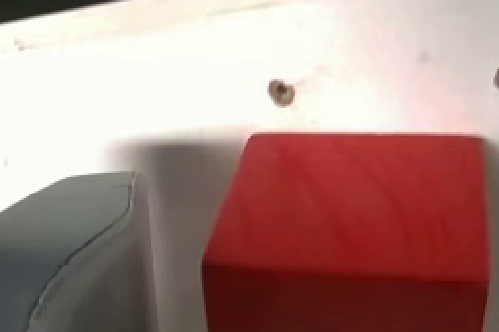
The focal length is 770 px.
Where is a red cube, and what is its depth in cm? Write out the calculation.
Location: (350, 293)
Endpoints: (207, 300), (486, 300)
Span in pixels = 486 − 207 = 279 px
Real span ≈ 3.8 cm
Depth = focal length × real span / span in pixels = 770 × 3.8 / 279 = 10.5 cm
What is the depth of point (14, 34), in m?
0.14
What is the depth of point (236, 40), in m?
0.13
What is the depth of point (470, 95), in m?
0.13
